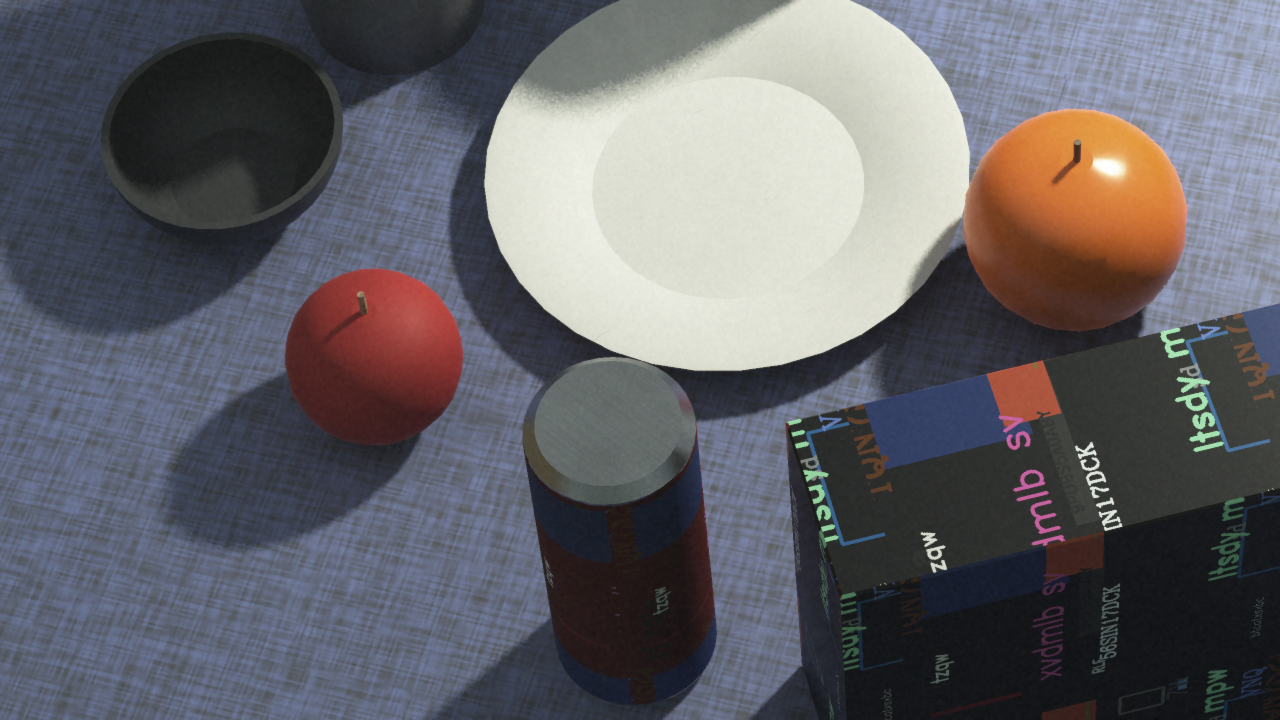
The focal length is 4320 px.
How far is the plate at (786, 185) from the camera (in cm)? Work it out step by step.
True span ≈ 16.8 cm
Edge pixels: (484, 185), (968, 185)
Span in pixels = 968 - 484 = 484 px
Depth = focal length · true span / span in pixels = 4320 · 16.8 / 484 = 150.0 cm
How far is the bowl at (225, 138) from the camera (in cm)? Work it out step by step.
True span ≈ 8.5 cm
Edge pixels: (100, 138), (341, 138)
Span in pixels = 341 - 100 = 241 px
Depth = focal length · true span / span in pixels = 4320 · 8.5 / 241 = 152.4 cm
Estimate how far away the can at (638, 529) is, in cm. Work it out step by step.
True span ≈ 5.2 cm
Edge pixels: (539, 539), (705, 523)
Span in pixels = √((705 - 539)² + (539 - 523)²) = 167 px
Depth = focal length · true span / span in pixels = 4320 · 5.2 / 167 = 134.5 cm
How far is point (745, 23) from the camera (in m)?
1.543
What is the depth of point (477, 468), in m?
1.461
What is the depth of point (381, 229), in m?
1.518
